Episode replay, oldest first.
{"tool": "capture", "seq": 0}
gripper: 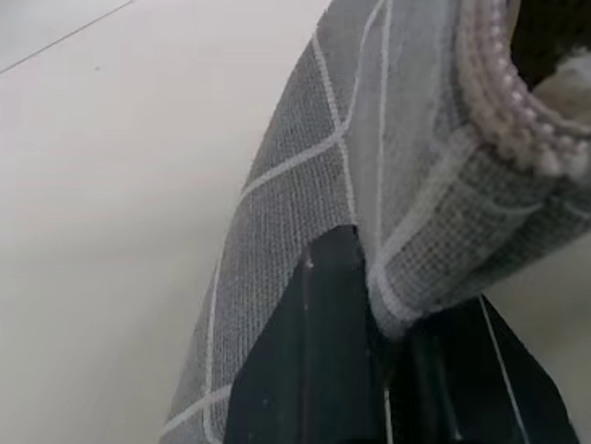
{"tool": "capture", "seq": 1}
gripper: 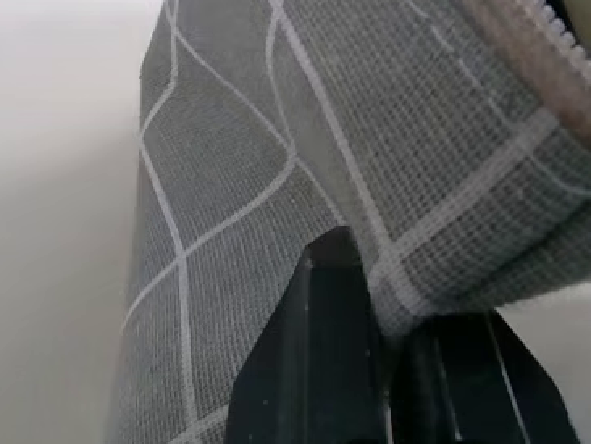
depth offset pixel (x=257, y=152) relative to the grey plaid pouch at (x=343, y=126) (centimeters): 4.5
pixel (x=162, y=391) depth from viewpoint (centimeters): 10.5
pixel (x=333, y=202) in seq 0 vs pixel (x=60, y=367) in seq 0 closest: pixel (x=333, y=202) in seq 0
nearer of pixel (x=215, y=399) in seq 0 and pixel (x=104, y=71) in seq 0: pixel (x=215, y=399) in seq 0
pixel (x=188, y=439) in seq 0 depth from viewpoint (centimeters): 11.3
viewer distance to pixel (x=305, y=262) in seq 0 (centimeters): 7.3
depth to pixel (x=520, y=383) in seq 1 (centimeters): 6.0
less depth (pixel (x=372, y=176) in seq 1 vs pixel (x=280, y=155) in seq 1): pixel (x=372, y=176) in seq 1
